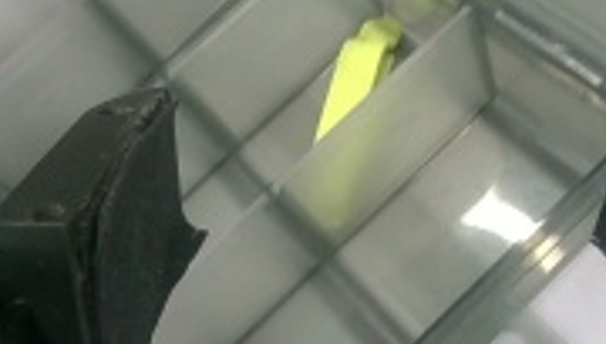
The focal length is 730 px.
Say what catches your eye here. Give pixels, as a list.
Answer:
- box (186, 89)

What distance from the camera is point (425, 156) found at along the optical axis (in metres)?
0.199

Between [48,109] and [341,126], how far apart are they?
0.371 ft

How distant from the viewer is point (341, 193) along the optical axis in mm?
184

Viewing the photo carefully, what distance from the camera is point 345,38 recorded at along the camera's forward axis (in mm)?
225

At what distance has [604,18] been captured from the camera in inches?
7.92

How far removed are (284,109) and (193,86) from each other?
0.036m

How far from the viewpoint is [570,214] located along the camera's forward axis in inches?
5.66

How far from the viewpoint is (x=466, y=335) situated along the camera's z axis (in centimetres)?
14.1

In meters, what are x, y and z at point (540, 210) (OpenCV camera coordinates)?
(0.061, 0.010, 0.185)

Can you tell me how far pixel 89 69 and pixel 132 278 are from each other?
6.41 inches

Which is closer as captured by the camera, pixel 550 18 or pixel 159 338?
pixel 159 338

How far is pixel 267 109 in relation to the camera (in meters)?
0.223

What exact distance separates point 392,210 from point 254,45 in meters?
0.059

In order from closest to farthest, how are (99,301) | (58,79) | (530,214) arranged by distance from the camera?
(99,301) → (530,214) → (58,79)

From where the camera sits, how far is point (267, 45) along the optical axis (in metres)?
0.206

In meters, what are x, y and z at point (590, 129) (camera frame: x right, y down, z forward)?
(0.076, -0.011, 0.188)

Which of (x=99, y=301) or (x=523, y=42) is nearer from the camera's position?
(x=99, y=301)
